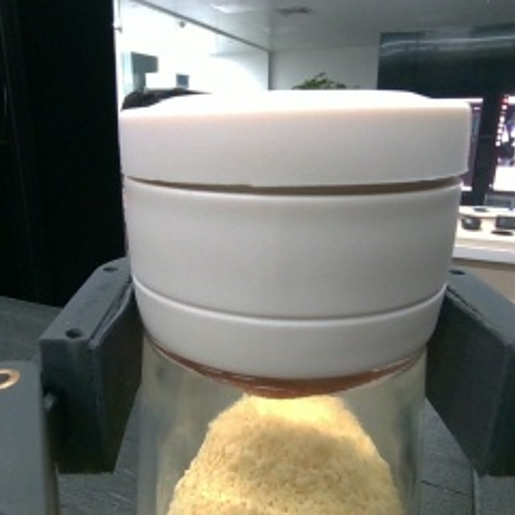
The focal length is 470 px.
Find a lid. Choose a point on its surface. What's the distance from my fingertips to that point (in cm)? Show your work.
Where the fingertips would meet: pixel (270, 284), depth ≈ 11.2 cm
Lid: pixel (295, 134), depth ≈ 5.7 cm
Ahead = object depth - fingertip depth = 5.7 - 11.2 = -5.5 cm
Right of the fingertips ≈ -0.1 cm
Down from the fingertips ≈ -2.1 cm
Straight-line distance = √(ahead² + right² + down²) = √((-5.5)² + (-0.1)² + (-2.1)²) = 5.9 cm
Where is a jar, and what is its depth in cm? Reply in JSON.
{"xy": [284, 322], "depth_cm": 6.5}
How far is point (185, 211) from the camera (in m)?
0.064
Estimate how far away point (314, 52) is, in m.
4.996
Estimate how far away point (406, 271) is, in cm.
6.7
